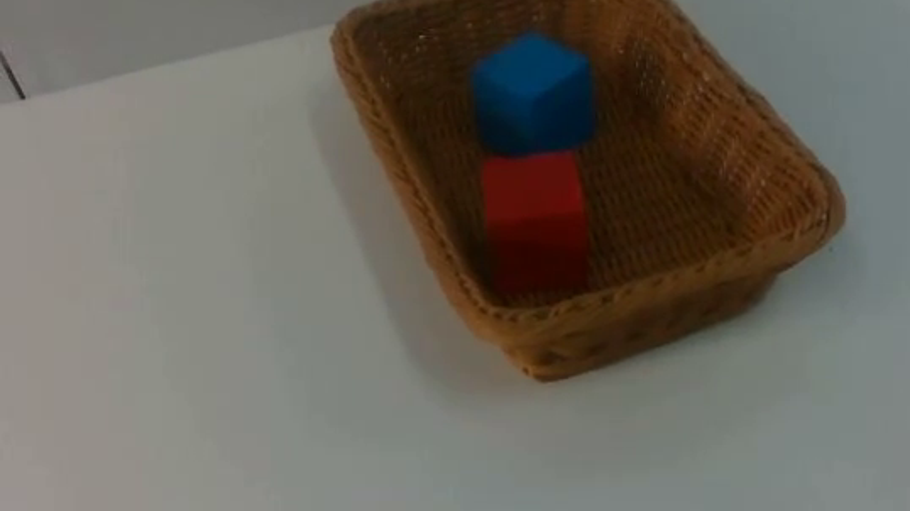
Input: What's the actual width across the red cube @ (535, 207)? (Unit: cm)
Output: 4.9 centimetres
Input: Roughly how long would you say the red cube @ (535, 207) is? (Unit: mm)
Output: 69 millimetres
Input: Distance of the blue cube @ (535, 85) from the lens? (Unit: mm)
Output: 572 millimetres
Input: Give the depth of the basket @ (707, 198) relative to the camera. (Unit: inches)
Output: 22.8 inches
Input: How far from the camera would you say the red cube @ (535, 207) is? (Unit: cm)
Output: 50.8 centimetres
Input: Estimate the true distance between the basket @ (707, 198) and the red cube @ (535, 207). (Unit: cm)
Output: 12.1 centimetres
